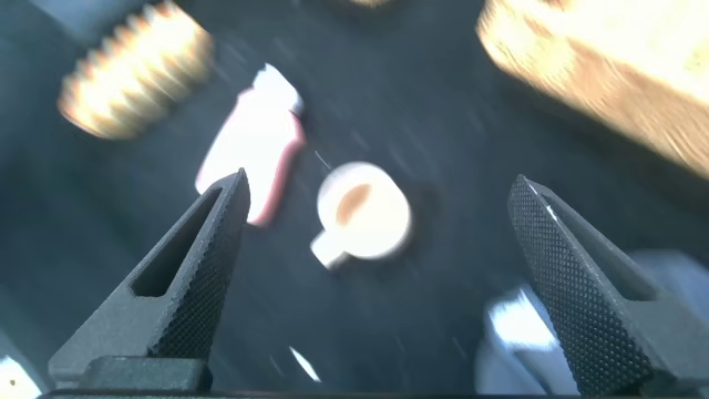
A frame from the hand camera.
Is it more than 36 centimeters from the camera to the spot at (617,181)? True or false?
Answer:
false
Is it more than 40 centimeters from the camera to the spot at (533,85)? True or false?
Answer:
false
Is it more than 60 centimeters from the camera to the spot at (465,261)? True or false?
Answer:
false
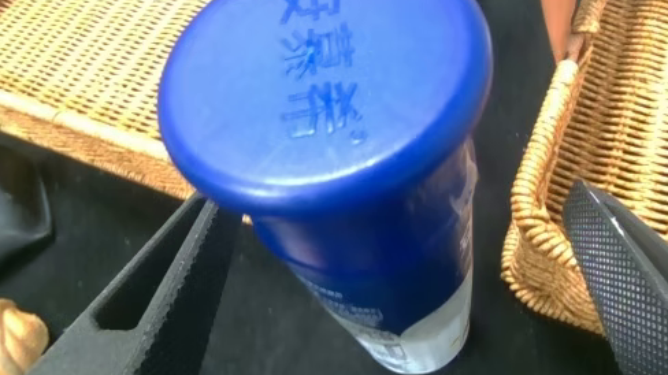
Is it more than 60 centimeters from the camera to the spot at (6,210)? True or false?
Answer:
false
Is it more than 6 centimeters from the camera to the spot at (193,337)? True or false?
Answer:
true
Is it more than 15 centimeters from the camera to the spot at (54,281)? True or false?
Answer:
true
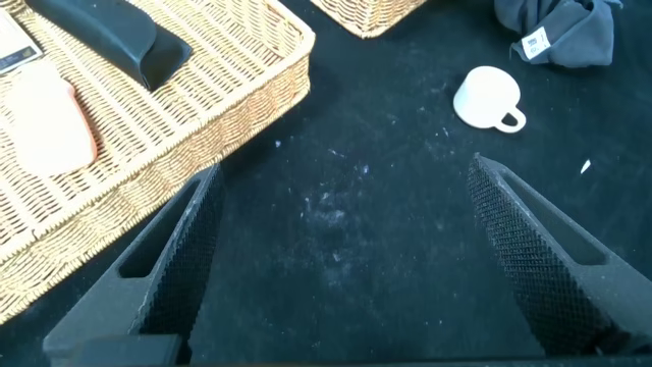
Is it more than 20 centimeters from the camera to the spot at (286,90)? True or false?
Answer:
true
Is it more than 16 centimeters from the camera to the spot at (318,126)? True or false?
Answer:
true
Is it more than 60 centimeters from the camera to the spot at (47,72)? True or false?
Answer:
false
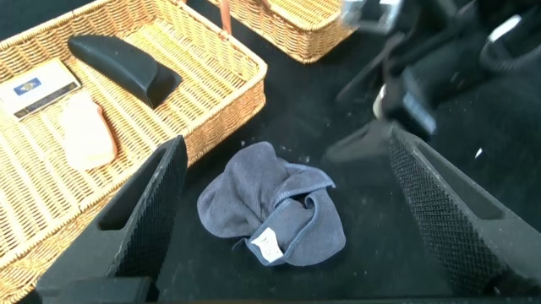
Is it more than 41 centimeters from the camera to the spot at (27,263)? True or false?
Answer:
false
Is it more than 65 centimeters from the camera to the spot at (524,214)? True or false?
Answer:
false
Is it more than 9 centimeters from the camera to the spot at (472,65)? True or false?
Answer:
true
